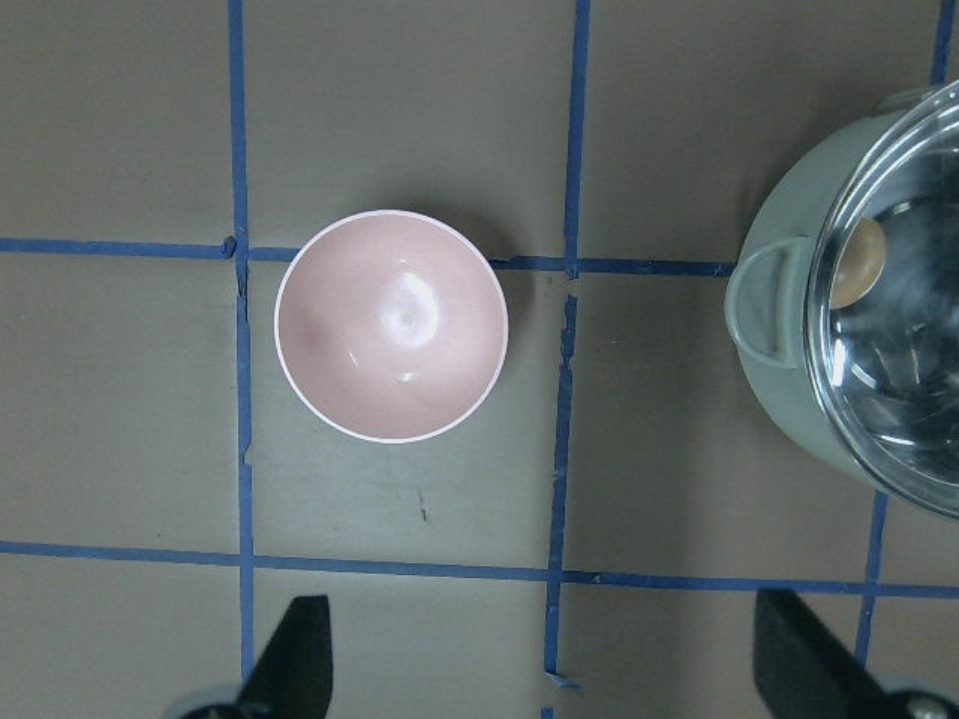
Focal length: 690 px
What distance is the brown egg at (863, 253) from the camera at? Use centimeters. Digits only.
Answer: 41.8
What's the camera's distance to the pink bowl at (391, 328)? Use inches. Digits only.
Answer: 19.8
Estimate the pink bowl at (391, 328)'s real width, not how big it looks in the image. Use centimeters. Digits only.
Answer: 14.9
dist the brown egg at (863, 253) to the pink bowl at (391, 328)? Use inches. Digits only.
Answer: 12.2
